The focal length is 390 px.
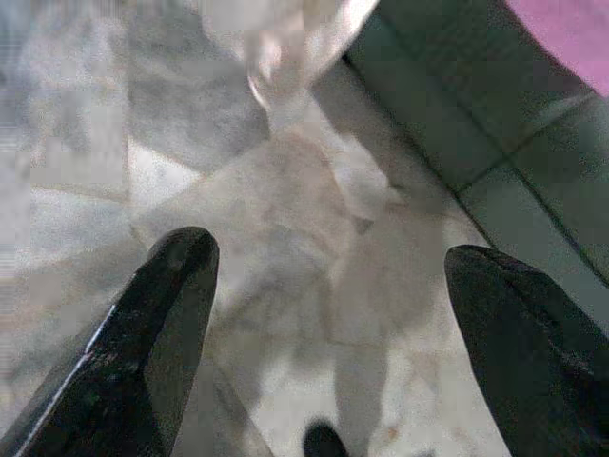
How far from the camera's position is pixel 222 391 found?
601mm

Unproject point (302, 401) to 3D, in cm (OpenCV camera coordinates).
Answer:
(-0.8, 28.4, 62.9)

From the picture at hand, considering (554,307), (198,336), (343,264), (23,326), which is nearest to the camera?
(554,307)

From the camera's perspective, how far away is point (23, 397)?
0.53m

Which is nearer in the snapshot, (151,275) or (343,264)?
(151,275)

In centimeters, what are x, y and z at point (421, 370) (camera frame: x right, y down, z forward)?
(21.0, 26.4, 70.9)

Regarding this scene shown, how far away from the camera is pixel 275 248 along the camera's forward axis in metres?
0.72

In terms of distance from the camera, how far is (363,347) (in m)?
0.69

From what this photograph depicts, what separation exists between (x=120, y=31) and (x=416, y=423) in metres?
0.97

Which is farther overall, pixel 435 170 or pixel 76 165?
pixel 435 170

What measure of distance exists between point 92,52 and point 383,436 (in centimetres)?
91.0

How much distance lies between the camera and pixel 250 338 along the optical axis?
2.104 ft

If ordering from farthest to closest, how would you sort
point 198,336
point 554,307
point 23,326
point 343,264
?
point 343,264
point 23,326
point 198,336
point 554,307

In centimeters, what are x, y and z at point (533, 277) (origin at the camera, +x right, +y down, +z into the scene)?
(4.5, 1.0, 7.5)

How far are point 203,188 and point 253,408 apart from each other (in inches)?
15.43

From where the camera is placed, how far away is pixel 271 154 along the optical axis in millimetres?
795

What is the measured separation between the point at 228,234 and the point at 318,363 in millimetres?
276

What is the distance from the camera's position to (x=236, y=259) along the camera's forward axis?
0.69 m

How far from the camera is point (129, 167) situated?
0.70m

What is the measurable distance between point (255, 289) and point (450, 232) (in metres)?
0.47

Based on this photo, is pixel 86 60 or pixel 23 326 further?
pixel 86 60

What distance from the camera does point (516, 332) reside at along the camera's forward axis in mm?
70

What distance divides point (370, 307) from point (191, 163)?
1.435 feet
